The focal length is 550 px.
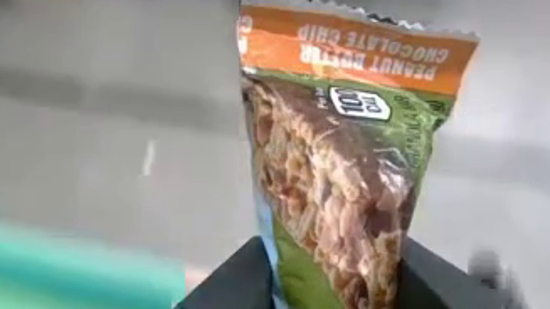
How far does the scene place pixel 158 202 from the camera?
1.563 m

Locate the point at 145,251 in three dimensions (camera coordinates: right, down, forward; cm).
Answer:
(-33.8, 25.3, 143.0)

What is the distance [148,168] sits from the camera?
1.668 m

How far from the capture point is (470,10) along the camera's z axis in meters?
2.385

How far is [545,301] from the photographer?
1.279 meters

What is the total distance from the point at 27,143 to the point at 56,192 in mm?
275

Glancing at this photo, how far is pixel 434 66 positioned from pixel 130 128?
179.1 centimetres

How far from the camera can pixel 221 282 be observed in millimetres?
81

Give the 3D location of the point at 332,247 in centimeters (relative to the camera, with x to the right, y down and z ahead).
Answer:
(0.9, 1.5, 8.9)

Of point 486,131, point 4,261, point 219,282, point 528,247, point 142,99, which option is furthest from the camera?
point 142,99

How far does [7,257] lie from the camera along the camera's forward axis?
0.396m

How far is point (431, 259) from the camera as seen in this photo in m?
0.091

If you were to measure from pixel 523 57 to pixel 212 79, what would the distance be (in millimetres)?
1189

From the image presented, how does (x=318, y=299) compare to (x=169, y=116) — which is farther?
(x=169, y=116)

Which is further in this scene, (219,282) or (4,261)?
(4,261)

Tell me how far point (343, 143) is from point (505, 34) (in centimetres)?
237.9

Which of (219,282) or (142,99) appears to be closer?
(219,282)

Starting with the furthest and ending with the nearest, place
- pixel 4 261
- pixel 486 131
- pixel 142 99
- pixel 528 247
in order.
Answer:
1. pixel 142 99
2. pixel 486 131
3. pixel 528 247
4. pixel 4 261

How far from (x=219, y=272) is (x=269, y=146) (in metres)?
0.023

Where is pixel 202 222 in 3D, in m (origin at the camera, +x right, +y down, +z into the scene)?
(-0.198, 0.187, 1.504)

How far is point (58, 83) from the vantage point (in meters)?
2.037

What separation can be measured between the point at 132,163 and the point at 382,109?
1655 millimetres

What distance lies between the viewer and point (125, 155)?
1.717 m
